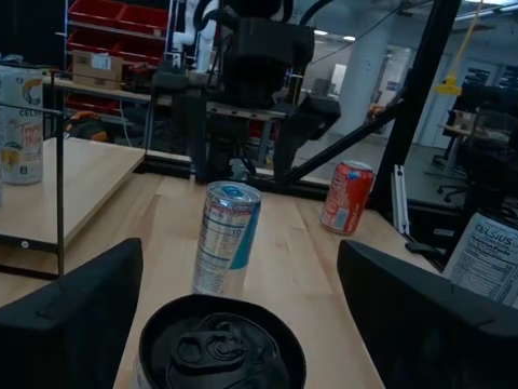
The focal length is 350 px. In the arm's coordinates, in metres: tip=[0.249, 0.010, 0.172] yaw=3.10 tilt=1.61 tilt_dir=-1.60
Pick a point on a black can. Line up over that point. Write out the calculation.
Black can: at (220, 348)
Going straight down, the gripper lands at: (231, 338)
Gap right in the picture ≈ -0.004 m
Gap up in the picture ≈ -0.005 m
Picture right, in the arm's axes = (cos(yaw), sin(yaw)) = (cos(3.10), sin(3.10)) = (-0.999, 0.042)
Picture up, in the arm's axes = (-sin(yaw), cos(yaw)) = (-0.042, -0.999)
Move = gap right * picture right + gap up * picture up = -0.004 * (-0.999, 0.042) + (-0.005) * (-0.042, -0.999) = (0.004, 0.005) m
Goal = tip + move = (0.249, 0.010) + (0.004, 0.005) = (0.253, 0.015) m
Length of the move = sqrt(0.004^2 + 0.005^2) = 0.006 m
Already lined up (within 0.02 m)? 0.006 < 0.02, so yes
